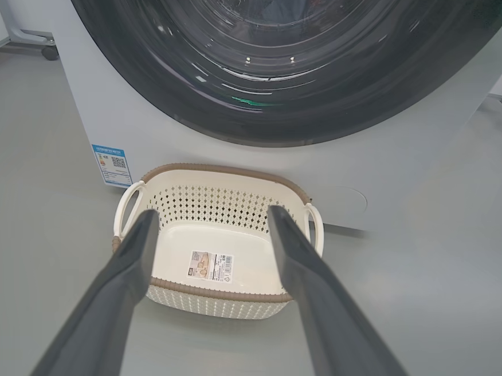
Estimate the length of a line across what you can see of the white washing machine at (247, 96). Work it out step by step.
Real size ≈ 60.7 cm
Endpoints: (74, 96), (485, 96)
Size in the image = 485 - 74 = 411 px
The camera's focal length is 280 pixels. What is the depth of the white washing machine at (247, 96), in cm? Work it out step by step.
Distance = focal length * real size / size in the image = 280 * 60.7 / 411 = 41.4 cm
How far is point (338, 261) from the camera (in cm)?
56.4
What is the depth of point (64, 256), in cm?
53.7
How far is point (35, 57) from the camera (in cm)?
108.7
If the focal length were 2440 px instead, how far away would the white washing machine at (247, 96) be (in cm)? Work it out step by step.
Distance = focal length * real size / size in the image = 2440 * 60.7 / 411 = 360.4 cm
